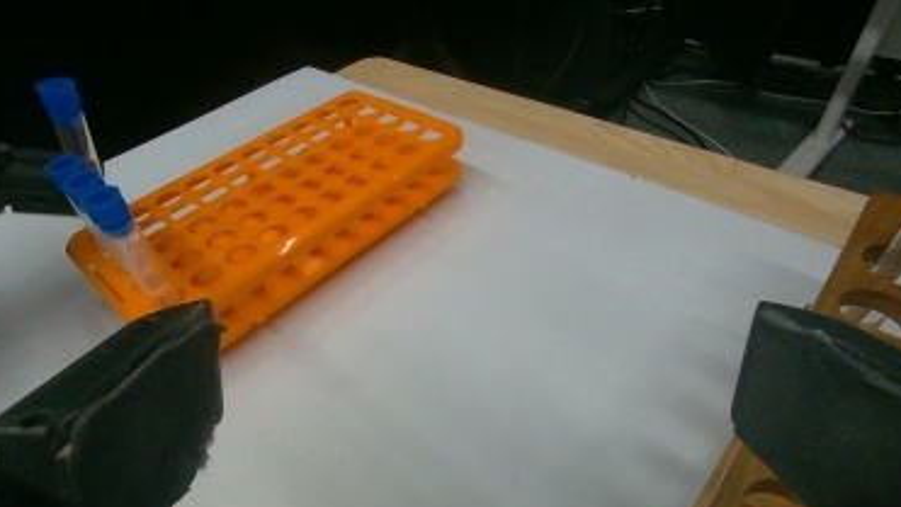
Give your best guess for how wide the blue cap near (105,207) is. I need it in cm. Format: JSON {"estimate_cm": 1.6}
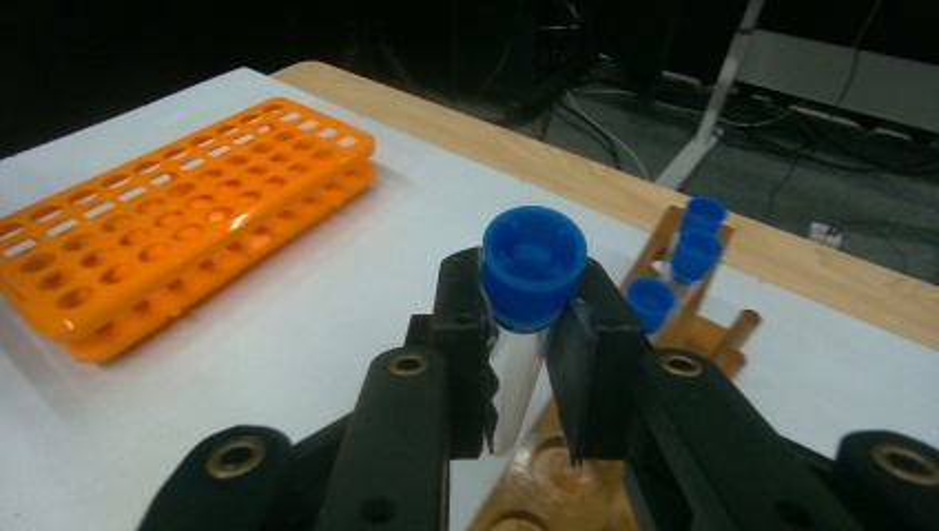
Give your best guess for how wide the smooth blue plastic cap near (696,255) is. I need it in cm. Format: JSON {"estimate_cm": 1.4}
